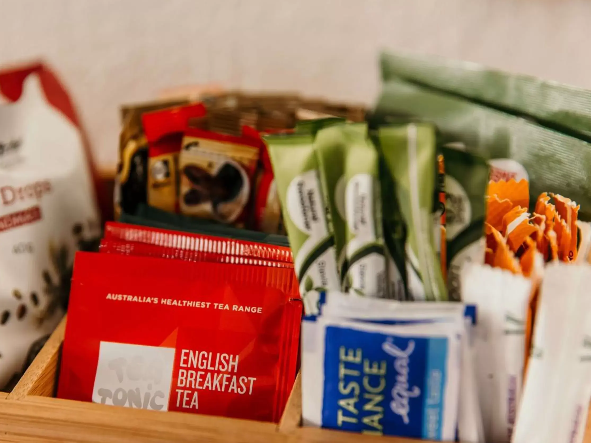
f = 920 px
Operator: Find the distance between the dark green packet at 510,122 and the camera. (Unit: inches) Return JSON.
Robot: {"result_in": 12.0}
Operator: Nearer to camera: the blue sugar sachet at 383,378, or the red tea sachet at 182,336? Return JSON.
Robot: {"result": "blue sugar sachet"}
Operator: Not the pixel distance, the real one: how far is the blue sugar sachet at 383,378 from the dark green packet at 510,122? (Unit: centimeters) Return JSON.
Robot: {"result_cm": 11.3}
